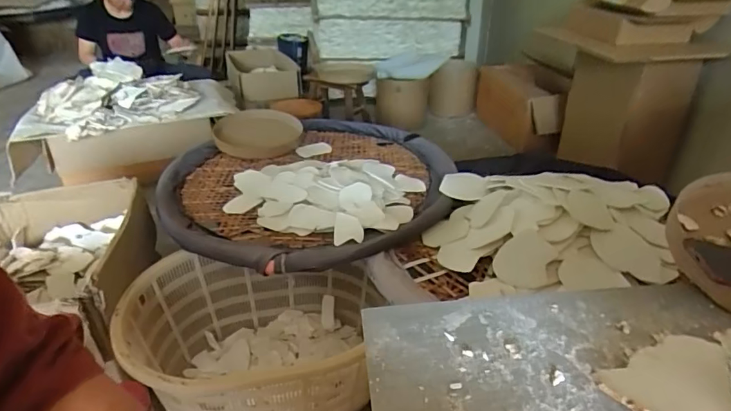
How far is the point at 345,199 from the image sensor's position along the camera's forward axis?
1.170 metres

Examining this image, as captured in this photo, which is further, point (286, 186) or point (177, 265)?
point (286, 186)

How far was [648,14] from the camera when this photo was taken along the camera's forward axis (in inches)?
53.40

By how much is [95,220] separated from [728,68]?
6.434ft

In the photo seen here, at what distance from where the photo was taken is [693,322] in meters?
0.502

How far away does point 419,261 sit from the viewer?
3.445 ft

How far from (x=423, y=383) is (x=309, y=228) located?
0.721 meters

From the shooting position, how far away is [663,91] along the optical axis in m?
1.458

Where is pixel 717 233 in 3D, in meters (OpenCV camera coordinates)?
(0.468, 0.038, 0.608)

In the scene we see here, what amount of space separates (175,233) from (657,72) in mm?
1488

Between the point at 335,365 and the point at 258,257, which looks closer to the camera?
the point at 335,365

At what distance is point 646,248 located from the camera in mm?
978

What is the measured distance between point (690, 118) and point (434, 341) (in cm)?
150.2

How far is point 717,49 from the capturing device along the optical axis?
1362 mm

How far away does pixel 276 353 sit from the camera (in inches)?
44.76

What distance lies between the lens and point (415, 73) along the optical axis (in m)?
2.683

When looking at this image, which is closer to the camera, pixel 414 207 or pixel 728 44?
pixel 414 207

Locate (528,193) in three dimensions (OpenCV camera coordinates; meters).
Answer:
(0.386, -0.028, 1.081)

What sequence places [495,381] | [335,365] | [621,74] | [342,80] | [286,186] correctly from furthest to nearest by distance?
1. [342,80]
2. [621,74]
3. [286,186]
4. [335,365]
5. [495,381]

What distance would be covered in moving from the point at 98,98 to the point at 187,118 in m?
0.397

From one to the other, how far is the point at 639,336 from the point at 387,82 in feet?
7.842

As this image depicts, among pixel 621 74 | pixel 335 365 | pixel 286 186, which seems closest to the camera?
pixel 335 365

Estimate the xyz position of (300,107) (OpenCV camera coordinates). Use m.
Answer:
(-0.353, -0.535, 2.500)
